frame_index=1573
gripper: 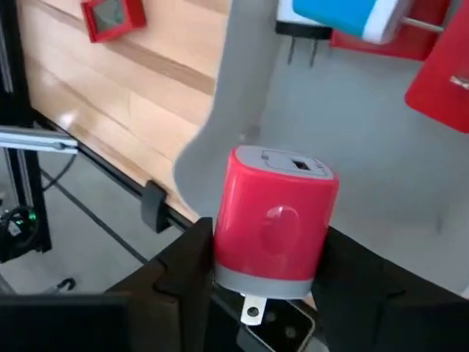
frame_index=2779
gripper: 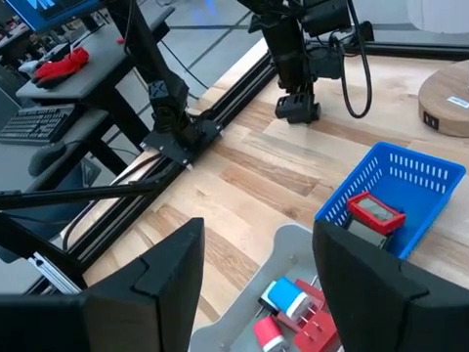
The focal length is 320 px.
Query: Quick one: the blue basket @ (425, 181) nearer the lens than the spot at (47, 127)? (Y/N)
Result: Y.
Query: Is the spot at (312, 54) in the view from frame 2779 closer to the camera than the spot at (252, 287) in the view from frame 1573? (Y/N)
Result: N.
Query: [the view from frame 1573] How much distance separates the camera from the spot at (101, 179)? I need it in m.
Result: 0.394 m.
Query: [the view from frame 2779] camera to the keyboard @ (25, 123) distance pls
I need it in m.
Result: 1.126 m.
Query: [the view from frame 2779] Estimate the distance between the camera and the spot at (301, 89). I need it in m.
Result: 0.547 m.
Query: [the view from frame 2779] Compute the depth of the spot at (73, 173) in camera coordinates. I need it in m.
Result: 1.016 m.
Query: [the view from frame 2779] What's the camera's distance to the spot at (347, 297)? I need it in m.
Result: 0.081 m.
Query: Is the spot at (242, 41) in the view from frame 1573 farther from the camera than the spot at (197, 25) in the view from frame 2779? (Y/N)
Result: N.
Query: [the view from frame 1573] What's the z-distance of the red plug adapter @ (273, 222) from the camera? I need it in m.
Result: 0.080 m.
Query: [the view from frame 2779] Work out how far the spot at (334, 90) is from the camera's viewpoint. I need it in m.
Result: 0.654 m.
